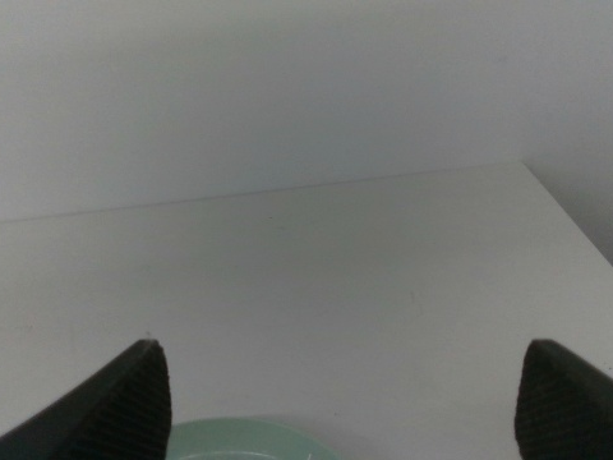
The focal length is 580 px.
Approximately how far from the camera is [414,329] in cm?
40.7

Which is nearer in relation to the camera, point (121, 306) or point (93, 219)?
point (121, 306)

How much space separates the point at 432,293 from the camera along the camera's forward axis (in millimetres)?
443

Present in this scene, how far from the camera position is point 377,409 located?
343 millimetres

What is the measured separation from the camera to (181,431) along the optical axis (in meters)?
0.325

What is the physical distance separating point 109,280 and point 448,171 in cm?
37.8

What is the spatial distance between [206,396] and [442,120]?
15.55 inches

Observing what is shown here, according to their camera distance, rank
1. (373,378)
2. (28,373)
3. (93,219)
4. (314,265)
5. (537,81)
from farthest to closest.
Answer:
(93,219) → (537,81) → (314,265) → (28,373) → (373,378)

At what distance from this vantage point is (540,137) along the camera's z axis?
24.76 inches

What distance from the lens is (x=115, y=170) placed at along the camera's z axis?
64.2 centimetres

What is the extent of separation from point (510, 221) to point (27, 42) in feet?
1.638

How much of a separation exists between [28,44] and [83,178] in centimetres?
14.7

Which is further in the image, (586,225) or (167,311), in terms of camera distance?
(586,225)

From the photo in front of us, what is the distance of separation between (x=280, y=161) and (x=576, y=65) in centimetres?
32.2

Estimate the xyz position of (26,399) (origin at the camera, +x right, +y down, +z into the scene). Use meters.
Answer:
(-0.188, 0.113, 0.388)

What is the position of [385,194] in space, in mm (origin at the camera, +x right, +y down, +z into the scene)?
(84, -37, 614)

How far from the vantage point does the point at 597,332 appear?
38.1 cm

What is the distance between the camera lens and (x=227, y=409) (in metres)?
0.357

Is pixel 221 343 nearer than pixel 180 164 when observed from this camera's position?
Yes

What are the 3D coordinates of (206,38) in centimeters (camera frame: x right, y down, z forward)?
(-10.0, -19.0, 57.7)

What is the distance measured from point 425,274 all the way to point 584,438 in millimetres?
379

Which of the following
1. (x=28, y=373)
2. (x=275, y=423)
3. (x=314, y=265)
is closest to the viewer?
(x=275, y=423)

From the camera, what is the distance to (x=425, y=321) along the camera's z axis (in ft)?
1.356
